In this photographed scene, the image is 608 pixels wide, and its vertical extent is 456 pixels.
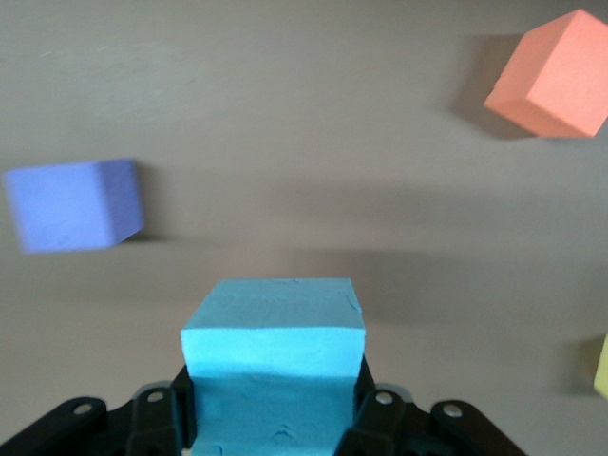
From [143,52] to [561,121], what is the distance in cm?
31.7

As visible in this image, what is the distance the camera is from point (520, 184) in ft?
1.06

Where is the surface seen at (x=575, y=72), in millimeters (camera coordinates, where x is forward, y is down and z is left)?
(245, -106, -181)

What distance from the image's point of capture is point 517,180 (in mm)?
322

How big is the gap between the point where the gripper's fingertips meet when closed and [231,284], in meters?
0.04

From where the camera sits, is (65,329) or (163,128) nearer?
(163,128)

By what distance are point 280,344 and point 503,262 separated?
0.29 m

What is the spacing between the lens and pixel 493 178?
1.053 feet

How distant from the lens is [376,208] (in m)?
0.33

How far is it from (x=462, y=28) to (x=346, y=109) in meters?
0.11

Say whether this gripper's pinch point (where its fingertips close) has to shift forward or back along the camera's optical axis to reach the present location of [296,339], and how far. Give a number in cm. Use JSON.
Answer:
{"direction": "back", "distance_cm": 4.0}

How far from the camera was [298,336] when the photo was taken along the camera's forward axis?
4.85 inches

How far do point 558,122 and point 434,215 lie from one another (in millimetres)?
114

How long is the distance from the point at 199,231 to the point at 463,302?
0.835 feet

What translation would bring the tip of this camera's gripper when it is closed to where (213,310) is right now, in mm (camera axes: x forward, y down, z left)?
(-23, -29, 25)

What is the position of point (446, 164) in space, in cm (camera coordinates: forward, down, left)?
(31.7, -5.6, -12.1)

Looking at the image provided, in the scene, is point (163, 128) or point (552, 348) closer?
point (163, 128)

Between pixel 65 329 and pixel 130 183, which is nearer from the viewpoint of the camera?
pixel 130 183

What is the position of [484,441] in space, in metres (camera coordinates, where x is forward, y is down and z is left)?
(0.093, 0.054, -0.045)

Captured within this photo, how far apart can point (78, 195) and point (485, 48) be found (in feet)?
1.09

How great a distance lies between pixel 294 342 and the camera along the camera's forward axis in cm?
12.4

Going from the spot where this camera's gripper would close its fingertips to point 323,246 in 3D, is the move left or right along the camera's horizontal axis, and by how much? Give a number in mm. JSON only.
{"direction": "right", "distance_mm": 26}

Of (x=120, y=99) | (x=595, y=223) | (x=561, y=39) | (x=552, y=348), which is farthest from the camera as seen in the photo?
(x=552, y=348)

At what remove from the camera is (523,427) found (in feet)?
1.26

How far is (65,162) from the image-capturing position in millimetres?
309

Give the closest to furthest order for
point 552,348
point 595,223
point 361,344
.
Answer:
point 361,344
point 595,223
point 552,348

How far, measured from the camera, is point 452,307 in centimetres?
34.9
